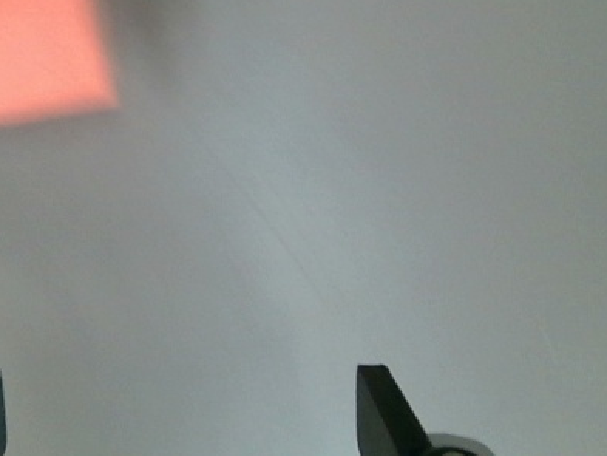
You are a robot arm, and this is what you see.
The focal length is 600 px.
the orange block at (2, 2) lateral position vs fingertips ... 71 mm to the left
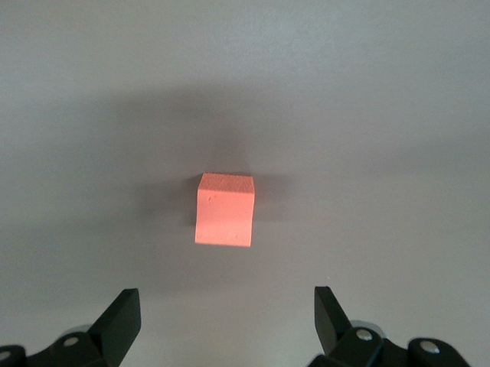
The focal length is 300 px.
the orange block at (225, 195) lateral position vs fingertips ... 11 mm to the left
